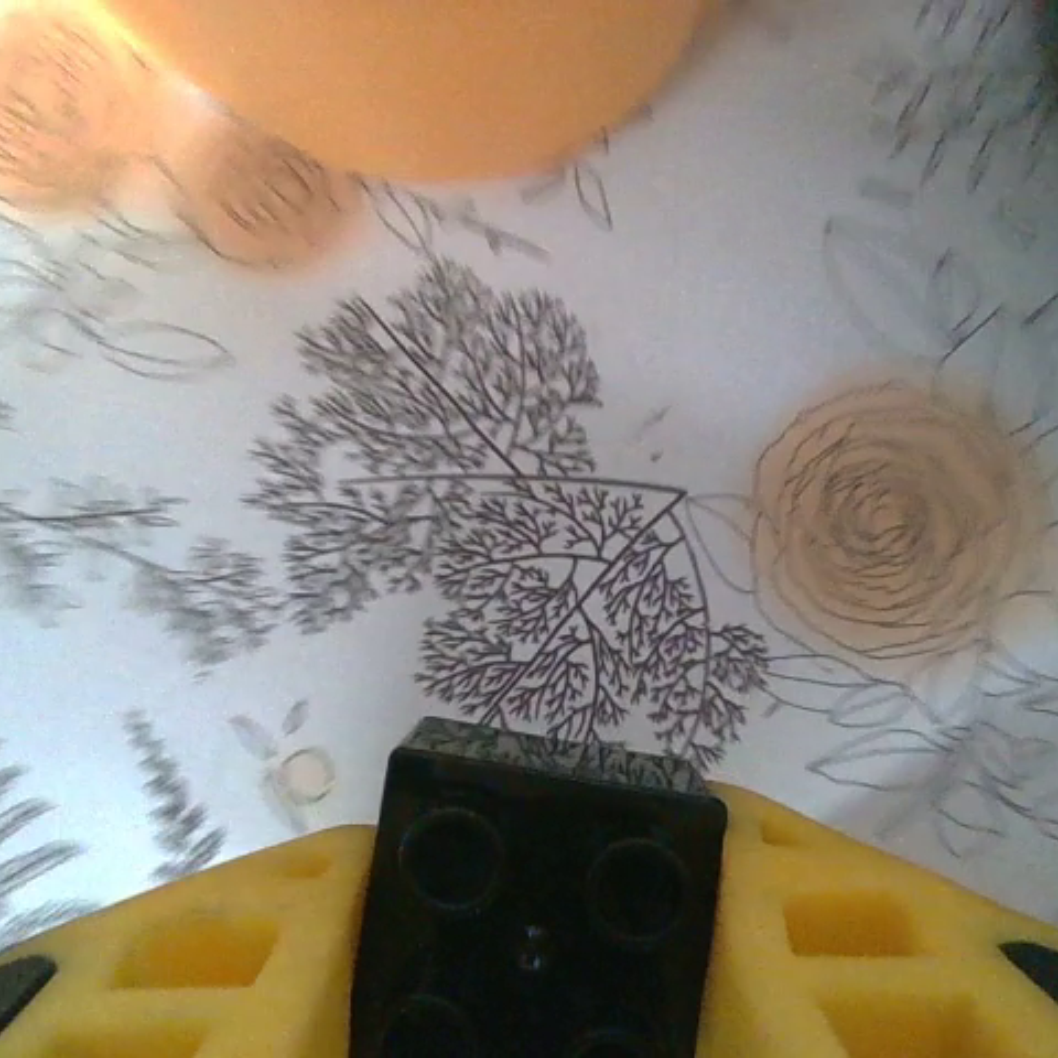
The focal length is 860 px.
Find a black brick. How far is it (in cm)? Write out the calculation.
Location: (549, 891)
Edge pixels: (369, 883), (713, 933)
Apparent span = √((713 - 369)² + (933 - 883)²) = 348 px
True span ≈ 2.9 cm
Distance from the camera = focal length × true span / apparent span = 860 × 2.9 / 348 = 7.2 cm
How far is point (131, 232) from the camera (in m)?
0.135
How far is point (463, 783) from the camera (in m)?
0.079
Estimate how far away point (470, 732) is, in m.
0.093
